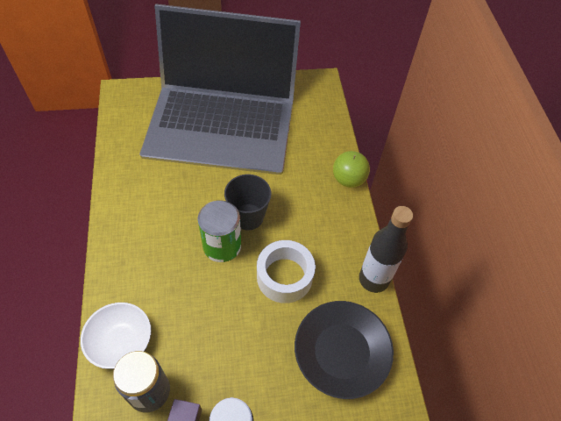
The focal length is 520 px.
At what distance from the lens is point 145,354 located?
77.0cm

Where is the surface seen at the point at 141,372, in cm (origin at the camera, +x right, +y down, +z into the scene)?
(-20.2, 23.5, 75.6)

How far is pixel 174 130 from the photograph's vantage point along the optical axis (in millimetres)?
1143

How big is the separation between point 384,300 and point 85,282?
0.552 metres

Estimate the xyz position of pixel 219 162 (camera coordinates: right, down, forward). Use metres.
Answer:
(-0.129, -0.102, 1.100)

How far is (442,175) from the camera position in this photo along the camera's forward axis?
1.189 meters

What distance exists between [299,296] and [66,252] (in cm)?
129.5

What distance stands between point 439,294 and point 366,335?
42.5 cm

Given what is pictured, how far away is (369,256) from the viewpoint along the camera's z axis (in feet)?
2.919

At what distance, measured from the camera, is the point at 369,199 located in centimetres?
107.8

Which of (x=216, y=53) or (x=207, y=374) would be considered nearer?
(x=207, y=374)

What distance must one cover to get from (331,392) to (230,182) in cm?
41.9

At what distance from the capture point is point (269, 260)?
97.1 centimetres

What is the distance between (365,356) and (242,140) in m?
0.526

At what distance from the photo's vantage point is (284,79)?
1.167m

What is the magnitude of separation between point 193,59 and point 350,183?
0.453m

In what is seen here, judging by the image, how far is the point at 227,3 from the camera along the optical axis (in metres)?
2.760

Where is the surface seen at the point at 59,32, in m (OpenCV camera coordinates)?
(-0.834, -0.673, 1.968)

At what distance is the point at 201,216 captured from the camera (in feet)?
2.991
